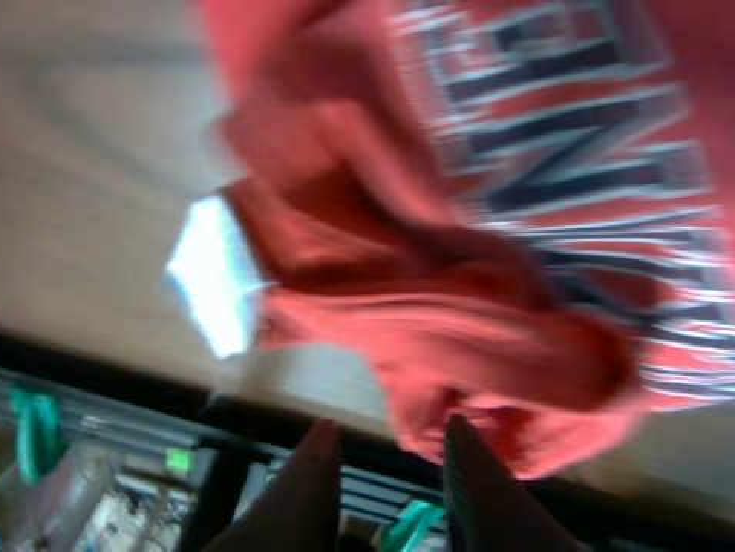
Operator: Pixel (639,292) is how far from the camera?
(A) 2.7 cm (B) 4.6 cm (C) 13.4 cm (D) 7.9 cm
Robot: (C)
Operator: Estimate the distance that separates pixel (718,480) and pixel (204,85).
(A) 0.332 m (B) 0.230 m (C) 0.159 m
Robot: (A)
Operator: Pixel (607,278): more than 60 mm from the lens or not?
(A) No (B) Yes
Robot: (B)
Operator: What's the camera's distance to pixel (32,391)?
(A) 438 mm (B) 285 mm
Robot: (B)
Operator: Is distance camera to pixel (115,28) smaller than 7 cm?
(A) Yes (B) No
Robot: (B)
